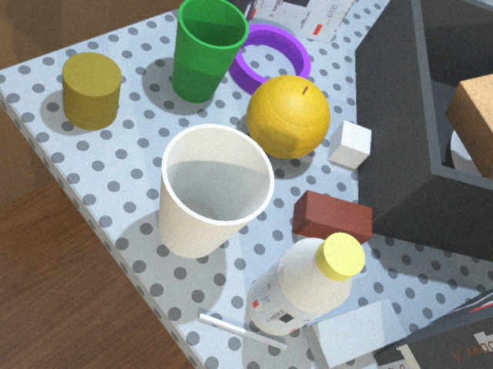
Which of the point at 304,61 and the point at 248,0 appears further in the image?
the point at 304,61

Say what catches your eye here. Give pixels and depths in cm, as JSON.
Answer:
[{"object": "bottle", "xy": [304, 283], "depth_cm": 33.0}, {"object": "cup", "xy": [202, 58], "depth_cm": 43.6}]

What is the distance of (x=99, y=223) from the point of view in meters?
0.41

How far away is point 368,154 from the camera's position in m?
0.50

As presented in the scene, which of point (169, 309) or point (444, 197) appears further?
point (444, 197)

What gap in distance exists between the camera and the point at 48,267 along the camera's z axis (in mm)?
1178

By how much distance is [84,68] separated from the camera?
41.8 cm

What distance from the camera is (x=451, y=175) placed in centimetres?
39.7

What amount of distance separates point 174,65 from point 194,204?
14.3cm

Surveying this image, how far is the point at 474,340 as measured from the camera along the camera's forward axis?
32.4 centimetres

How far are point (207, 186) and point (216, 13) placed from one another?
17.3 cm

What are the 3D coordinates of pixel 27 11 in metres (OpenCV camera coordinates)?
(-0.356, -0.281, 0.777)

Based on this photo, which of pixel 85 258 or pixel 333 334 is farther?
pixel 85 258

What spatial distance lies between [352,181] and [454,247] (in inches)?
4.97

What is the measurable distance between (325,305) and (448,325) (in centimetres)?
11.1

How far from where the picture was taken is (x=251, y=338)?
40.4cm

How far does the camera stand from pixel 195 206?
0.44m

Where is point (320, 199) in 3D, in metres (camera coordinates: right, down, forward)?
(0.070, 0.014, 0.453)
